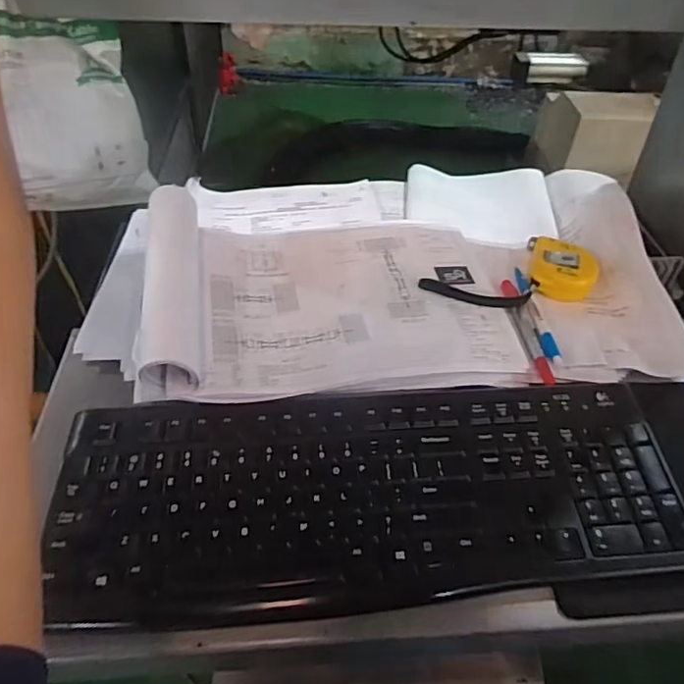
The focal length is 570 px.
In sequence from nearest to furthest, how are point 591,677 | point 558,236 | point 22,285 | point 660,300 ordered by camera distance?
point 22,285
point 660,300
point 558,236
point 591,677

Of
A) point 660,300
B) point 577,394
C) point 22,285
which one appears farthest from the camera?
point 660,300

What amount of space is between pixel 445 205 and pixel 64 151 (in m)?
0.460

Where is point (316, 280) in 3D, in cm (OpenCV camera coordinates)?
(-2.4, -6.0, 53.5)

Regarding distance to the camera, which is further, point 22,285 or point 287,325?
point 287,325

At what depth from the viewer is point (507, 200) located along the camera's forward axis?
638 mm

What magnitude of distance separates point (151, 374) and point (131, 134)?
44.6 centimetres

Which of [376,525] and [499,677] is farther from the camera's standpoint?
[499,677]

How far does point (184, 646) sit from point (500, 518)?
8.48 inches

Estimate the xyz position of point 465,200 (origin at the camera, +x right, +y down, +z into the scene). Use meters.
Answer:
(0.143, -0.164, 0.638)

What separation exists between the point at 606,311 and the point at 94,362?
0.476 meters

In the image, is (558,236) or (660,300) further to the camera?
(558,236)

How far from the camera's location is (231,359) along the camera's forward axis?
1.475ft

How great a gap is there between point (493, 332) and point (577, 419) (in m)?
0.102

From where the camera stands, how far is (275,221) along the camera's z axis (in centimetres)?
60.7

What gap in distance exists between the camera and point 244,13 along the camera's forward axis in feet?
1.525

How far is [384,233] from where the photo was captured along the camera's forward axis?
58.0cm

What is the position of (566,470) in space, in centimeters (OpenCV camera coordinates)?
(16.4, 9.3, 41.3)

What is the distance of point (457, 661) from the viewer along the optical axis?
3.976 ft

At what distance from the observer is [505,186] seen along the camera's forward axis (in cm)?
65.1

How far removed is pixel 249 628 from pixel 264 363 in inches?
7.16

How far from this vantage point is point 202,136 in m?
2.506

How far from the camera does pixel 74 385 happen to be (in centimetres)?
47.8
